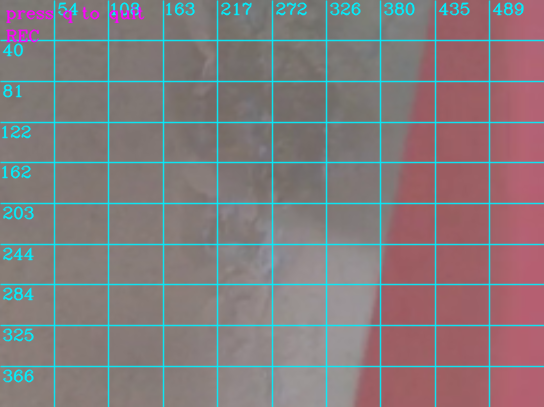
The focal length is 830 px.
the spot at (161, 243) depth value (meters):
0.223
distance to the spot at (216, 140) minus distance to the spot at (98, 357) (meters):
0.039
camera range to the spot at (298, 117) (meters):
0.278
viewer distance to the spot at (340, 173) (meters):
0.303
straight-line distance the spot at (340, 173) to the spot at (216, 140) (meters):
0.074
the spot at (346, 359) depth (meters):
0.310
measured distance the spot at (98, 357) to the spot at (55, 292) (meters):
0.023
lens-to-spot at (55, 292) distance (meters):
0.190
